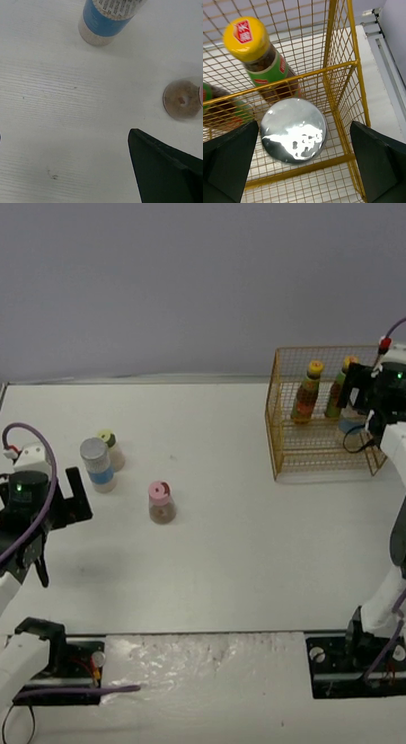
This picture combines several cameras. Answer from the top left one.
(1) So if I just push forward from here, do I pass within 4 cm of the blue-label bottle at (119, 3)?
Solution: No.
(2) Is the blue-label bottle at (119, 3) still farther away than 27 cm along the line the tool tip is pointing?
Solution: No.
